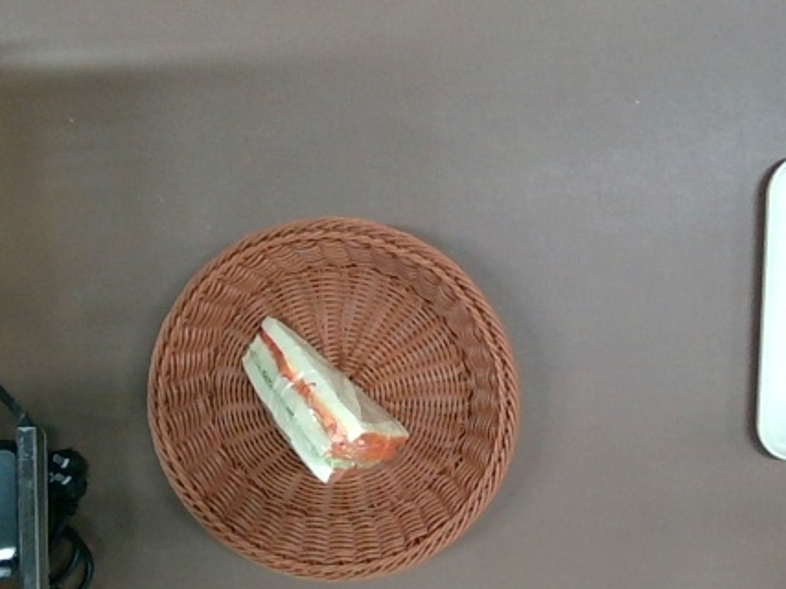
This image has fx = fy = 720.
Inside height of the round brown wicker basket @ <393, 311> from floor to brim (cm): 4.5 cm
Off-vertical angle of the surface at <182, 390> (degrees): 31°
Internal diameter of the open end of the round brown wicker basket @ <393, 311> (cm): 27.4 cm
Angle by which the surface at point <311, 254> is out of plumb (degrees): 31°
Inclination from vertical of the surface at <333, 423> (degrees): 51°
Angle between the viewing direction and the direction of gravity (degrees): 5°
